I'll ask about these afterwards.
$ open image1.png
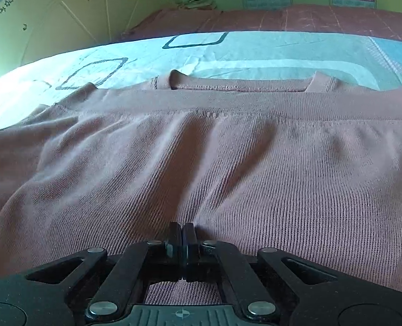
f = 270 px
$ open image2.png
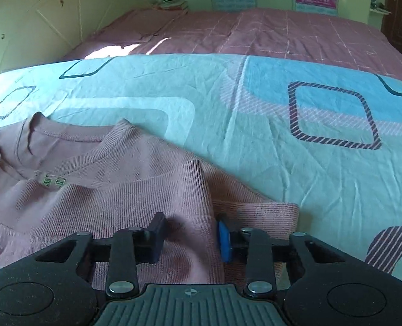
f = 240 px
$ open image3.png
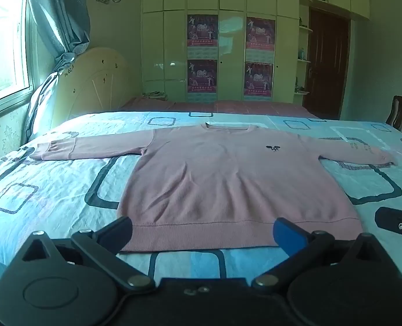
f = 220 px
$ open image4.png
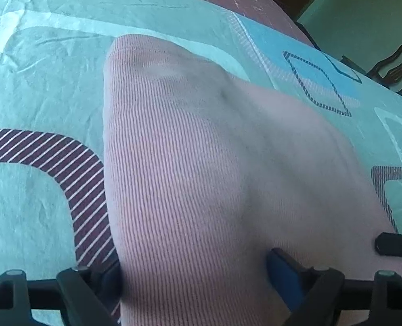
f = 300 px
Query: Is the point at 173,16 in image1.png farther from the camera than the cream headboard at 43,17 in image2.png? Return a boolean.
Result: true
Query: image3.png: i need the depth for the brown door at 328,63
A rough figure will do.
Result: 115 inches
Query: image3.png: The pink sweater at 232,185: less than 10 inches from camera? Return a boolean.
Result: false
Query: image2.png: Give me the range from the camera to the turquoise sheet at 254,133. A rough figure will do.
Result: 9 inches
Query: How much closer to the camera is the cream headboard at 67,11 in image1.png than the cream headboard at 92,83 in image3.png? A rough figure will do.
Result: 15 inches
